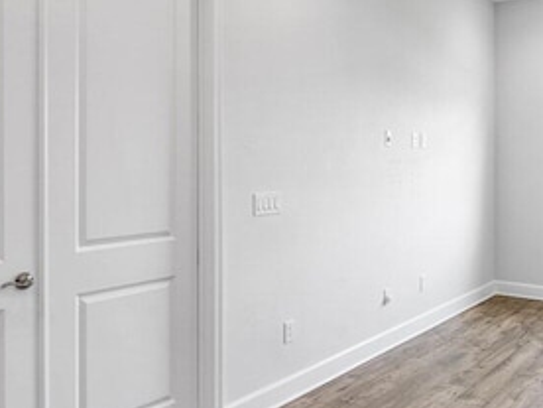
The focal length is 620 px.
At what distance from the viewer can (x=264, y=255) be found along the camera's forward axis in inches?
129

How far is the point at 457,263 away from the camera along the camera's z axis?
5.17 metres

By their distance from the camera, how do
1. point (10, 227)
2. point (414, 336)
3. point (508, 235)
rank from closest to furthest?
1. point (10, 227)
2. point (414, 336)
3. point (508, 235)

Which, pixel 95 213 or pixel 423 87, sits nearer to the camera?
pixel 95 213

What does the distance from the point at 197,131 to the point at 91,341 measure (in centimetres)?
101

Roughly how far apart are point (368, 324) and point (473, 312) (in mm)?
1522

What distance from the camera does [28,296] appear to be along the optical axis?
96.8 inches

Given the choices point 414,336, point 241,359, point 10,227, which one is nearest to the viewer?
point 10,227

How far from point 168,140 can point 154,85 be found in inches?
9.9

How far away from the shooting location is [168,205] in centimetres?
291

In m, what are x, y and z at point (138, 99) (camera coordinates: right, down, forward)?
(-0.55, -0.45, 2.75)

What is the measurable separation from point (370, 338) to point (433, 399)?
0.77m

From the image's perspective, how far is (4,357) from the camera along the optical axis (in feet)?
7.91

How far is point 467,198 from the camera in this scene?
5.28 meters

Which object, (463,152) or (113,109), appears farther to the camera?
(463,152)

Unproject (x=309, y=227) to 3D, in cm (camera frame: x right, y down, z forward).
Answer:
(23, 13, 357)

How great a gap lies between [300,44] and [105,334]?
70.3 inches

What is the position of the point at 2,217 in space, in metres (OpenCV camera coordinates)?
(-0.93, 0.04, 2.37)

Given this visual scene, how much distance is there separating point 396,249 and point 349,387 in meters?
1.11

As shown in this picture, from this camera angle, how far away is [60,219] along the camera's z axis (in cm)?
253

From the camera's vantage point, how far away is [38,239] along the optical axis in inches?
97.6

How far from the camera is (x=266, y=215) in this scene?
10.7ft

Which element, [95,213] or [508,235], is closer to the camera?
[95,213]
